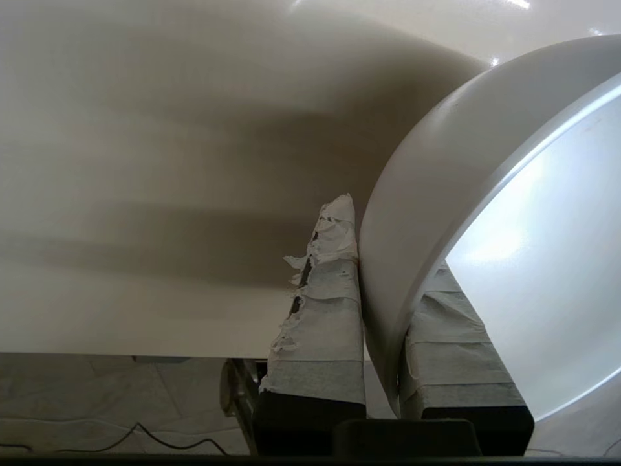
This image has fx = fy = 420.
What's the z-distance of the surface at (138,394) from the camera? 1.53 m
Which one is more in the foreground, the surface at (44,389) or the surface at (151,436)? the surface at (44,389)
In this picture, how far from the camera is the surface at (63,377)? 1.39 m
camera to the surface at (217,421) distance pls 1.76 m
I want to know how far the surface at (138,427) is from the camera. 1.65 m
How far from the camera would you say the surface at (173,384) is? 1.55 m
what's the real distance the surface at (138,427) to the surface at (173,384) 0.29 m
